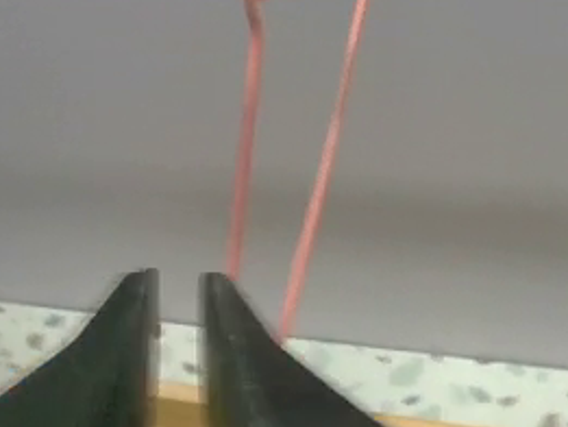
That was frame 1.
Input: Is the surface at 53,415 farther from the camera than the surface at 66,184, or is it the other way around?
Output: the surface at 66,184
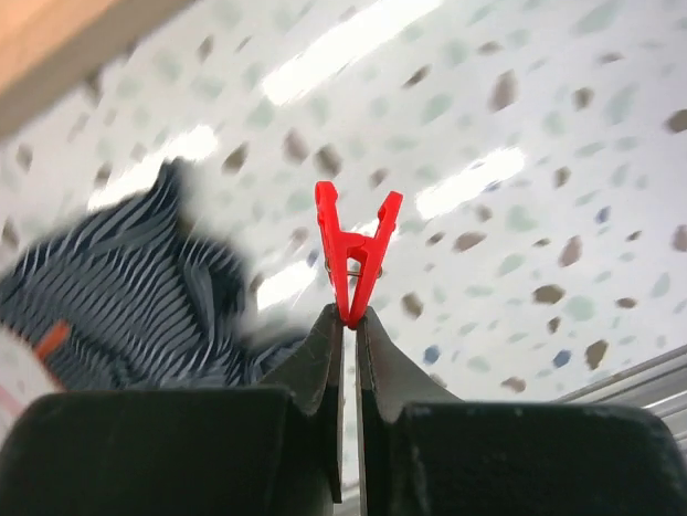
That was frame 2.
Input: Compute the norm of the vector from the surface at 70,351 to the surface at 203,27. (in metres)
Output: 0.251 m
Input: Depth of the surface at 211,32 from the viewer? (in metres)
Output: 0.261 m
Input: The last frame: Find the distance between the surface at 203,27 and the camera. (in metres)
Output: 0.260 m
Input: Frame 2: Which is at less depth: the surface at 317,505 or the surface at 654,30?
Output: the surface at 317,505
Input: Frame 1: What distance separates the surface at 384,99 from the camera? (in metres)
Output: 0.525 m
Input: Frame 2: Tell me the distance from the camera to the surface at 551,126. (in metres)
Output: 0.269 m
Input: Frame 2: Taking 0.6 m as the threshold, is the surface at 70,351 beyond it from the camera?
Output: no
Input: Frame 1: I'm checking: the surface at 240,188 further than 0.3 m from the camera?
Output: yes
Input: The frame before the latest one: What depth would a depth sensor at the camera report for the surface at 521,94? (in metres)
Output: 0.506 m
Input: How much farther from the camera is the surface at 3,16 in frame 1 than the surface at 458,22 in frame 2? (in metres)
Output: 0.279 m
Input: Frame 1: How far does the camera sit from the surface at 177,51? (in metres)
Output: 0.527 m
